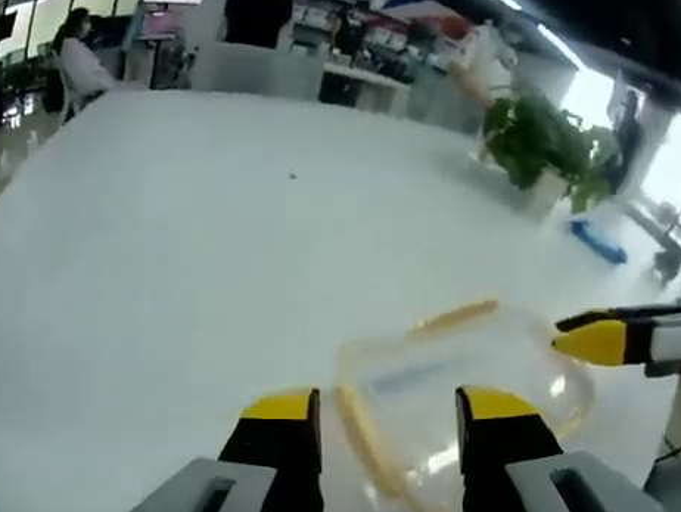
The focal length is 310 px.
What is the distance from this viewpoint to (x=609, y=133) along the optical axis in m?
0.500

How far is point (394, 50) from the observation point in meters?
4.141

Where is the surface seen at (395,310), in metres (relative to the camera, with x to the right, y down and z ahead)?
(0.052, 0.052, 0.291)

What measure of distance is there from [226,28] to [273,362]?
239.9cm

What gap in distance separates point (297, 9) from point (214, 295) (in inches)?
194.31

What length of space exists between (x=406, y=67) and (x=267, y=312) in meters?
4.661

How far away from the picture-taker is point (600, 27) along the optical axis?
7.302 ft

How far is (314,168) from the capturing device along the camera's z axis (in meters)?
0.511

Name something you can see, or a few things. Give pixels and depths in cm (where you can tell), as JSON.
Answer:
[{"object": "potted plant", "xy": [546, 146], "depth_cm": 54.0}, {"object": "person standing", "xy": [260, 3], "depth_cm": 159.0}, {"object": "clear plastic food container", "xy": [417, 416]}, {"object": "counter", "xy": [174, 257], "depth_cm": 27.5}]

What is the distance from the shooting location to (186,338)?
0.214 m

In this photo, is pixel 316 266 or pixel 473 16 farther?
pixel 473 16

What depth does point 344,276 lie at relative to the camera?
0.313 meters

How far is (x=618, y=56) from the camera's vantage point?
249.6 cm

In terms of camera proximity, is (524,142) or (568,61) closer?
(524,142)

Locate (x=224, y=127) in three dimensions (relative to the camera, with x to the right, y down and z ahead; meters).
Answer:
(-0.252, -0.263, 0.588)

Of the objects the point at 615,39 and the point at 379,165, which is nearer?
the point at 379,165

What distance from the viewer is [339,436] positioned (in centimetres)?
18.4

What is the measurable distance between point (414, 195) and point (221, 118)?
0.468m
